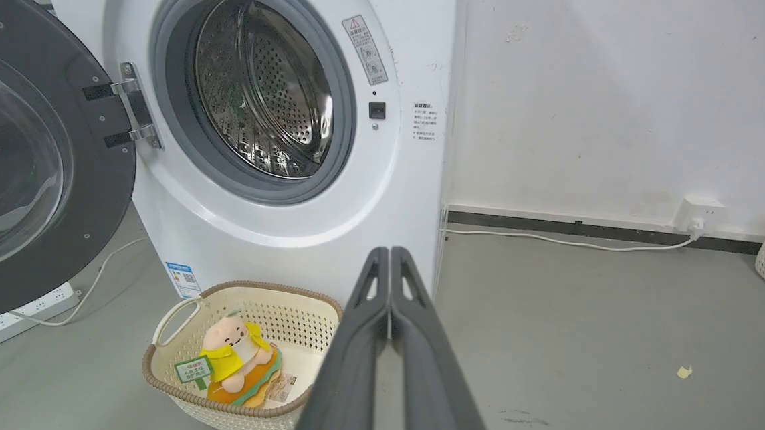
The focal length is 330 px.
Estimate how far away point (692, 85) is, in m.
0.73
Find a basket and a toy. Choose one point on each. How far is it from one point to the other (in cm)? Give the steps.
Basket: pixel (295, 313), depth ~ 65.0 cm
Toy: pixel (245, 358), depth ~ 55.1 cm
Gap across the image ~ 8.1 cm
Depth gap = 65.0 - 55.1 = 9.9 cm
Straight-line distance = sqrt(gap across the image**2 + depth gap**2) = sqrt(8.1**2 + 9.9**2) = 12.8 cm
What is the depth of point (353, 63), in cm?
41.8
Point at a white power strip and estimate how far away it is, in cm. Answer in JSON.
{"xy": [49, 308], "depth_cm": 79.0}
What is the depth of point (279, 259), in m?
0.62
